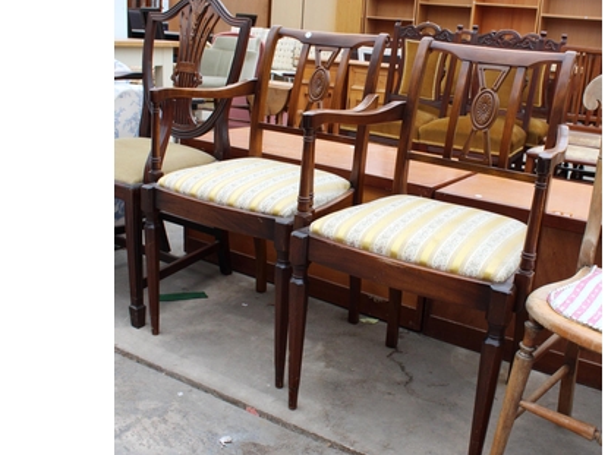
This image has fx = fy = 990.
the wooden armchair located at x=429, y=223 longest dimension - 3.0 feet.
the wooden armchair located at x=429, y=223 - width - 1.8 feet.
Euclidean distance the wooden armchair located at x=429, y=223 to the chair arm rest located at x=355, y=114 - 1.1 feet.
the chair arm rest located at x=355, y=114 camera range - 7.8 feet.
